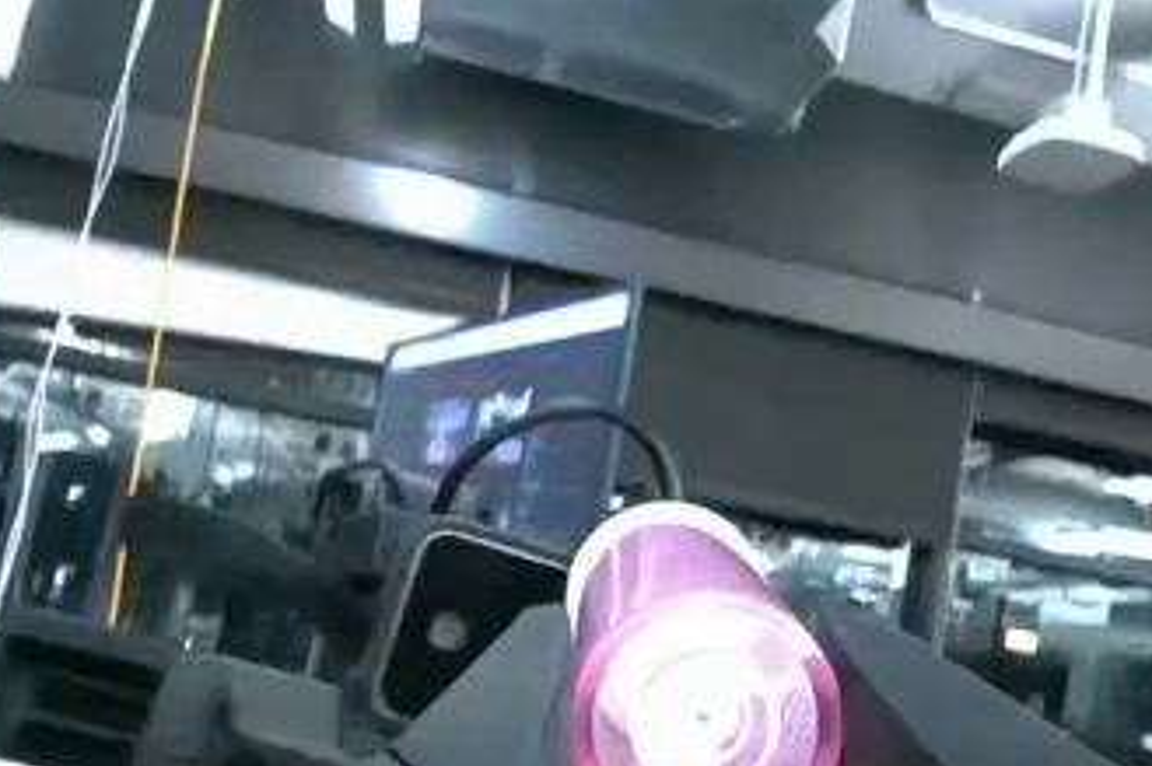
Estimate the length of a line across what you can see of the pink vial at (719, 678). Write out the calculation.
Physical size ≈ 2.0 cm
Endpoints: (572, 685), (831, 674)
Size in the image = sqrt((831 - 572)^2 + (685 - 674)^2) = 259 px
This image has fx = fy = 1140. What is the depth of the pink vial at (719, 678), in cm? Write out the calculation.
Depth = focal length * physical size / size in the image = 1140 * 2.0 / 259 = 8.8 cm
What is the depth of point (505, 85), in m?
3.425
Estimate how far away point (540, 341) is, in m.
1.062
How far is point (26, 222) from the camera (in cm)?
331.6
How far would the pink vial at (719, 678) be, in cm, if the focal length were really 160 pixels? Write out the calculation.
Depth = focal length * physical size / size in the image = 160 * 2.0 / 259 = 1.2 cm
